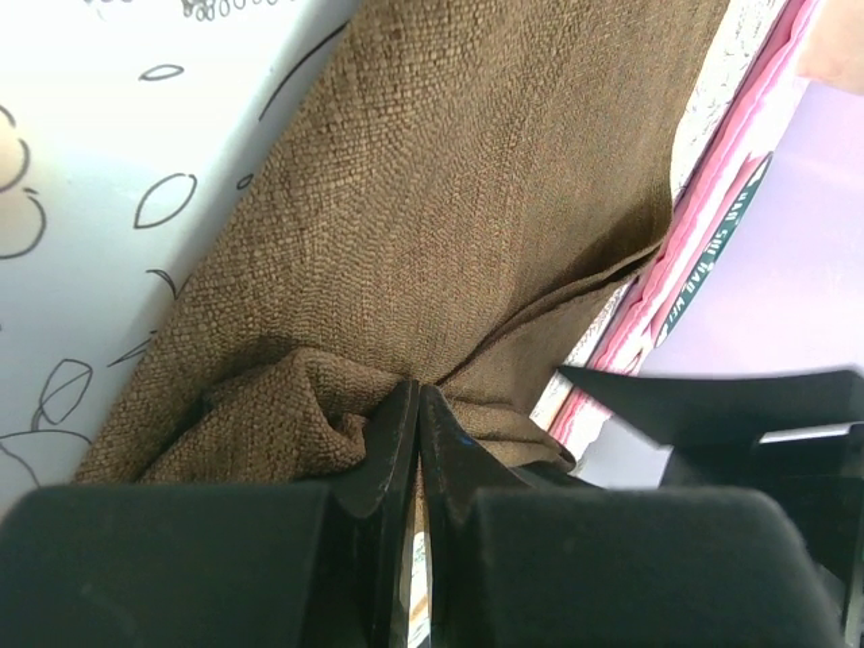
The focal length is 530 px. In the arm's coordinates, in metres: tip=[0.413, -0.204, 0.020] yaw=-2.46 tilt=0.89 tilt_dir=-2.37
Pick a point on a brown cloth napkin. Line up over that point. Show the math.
Brown cloth napkin: pixel (461, 192)
Spot straight below the gripper: (412, 390)
Gap right in the image ~ 0.019 m
Gap up in the image ~ 0.054 m
Image right, in the arm's axes = (cos(yaw), sin(yaw)) = (cos(-2.46), sin(-2.46)) = (-0.777, -0.630)
Image up, in the arm's axes = (-sin(yaw), cos(yaw)) = (0.630, -0.777)
Move = gap right * image right + gap up * image up = 0.019 * (-0.777, -0.630) + 0.054 * (0.630, -0.777) = (0.019, -0.054) m
Target = tip + move = (0.413, -0.204) + (0.019, -0.054) = (0.432, -0.258) m
Distance to move = sqrt(0.019**2 + (-0.054)**2) = 0.057 m
Lined up before the move (within 0.02 m)? 0.057 >= 0.02, so no
